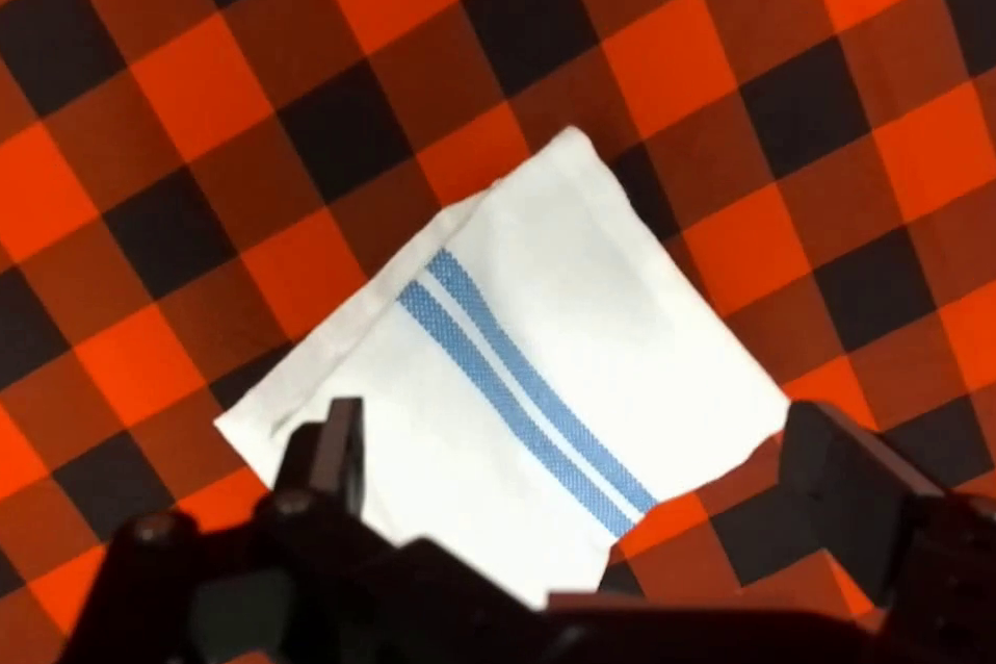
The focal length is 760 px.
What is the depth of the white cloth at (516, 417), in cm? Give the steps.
Actual size ≈ 15.3 cm
Edges: (386, 265), (618, 536)
Size in pixels = √((618 − 386)² + (536 − 265)²) = 357 px
Depth = focal length × actual size / size in pixels = 760 × 15.3 / 357 = 32.6 cm
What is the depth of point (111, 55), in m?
0.283
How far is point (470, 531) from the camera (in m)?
0.323
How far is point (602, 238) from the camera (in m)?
0.300
